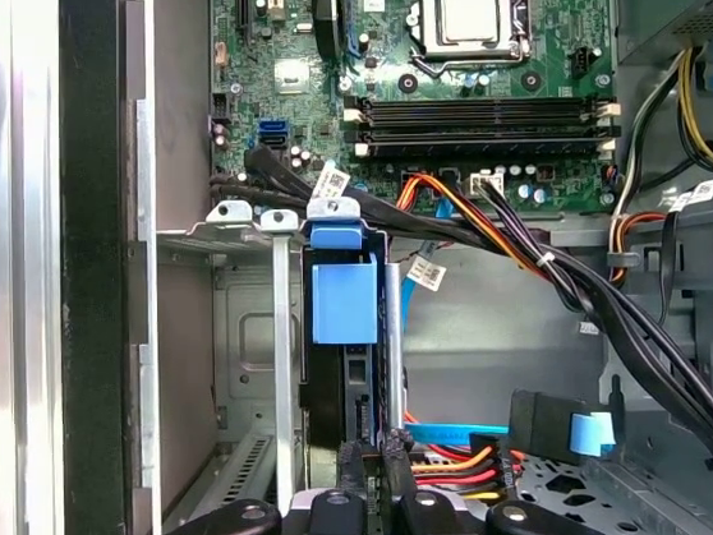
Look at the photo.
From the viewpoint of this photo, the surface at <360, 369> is 170 millimetres away.
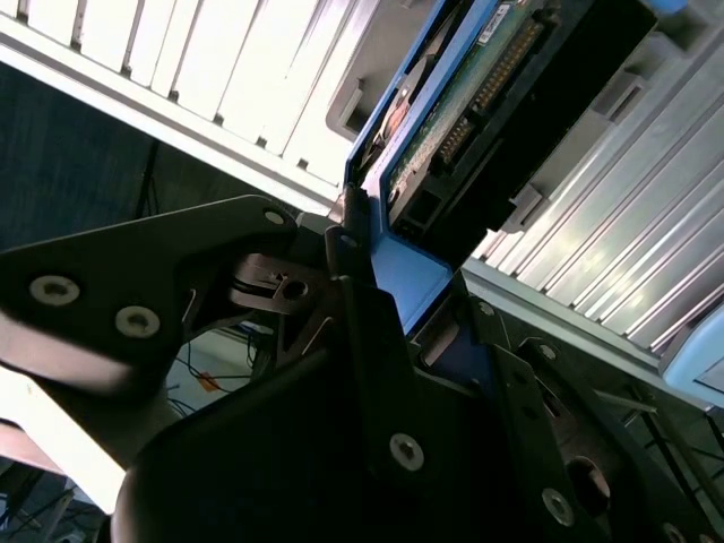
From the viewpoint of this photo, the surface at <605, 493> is 94 millimetres away.
